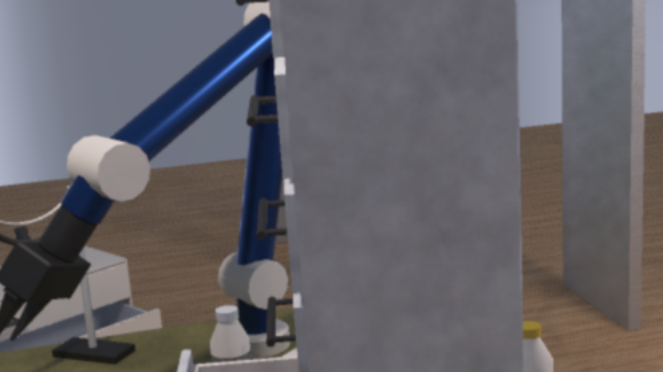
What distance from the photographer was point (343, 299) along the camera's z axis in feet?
3.961

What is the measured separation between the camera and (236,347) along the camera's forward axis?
5.006 feet

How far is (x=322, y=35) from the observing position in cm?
113.6

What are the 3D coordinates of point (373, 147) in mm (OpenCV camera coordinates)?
(44, -40, 1167)

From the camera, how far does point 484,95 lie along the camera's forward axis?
3.799 feet

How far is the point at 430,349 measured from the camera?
122.7 centimetres

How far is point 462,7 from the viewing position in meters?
1.134

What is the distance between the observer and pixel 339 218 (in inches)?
46.63

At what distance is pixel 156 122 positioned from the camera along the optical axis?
151.0 cm

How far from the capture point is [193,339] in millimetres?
1847

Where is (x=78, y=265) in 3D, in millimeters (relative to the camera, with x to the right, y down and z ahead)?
(-339, 107, 1506)
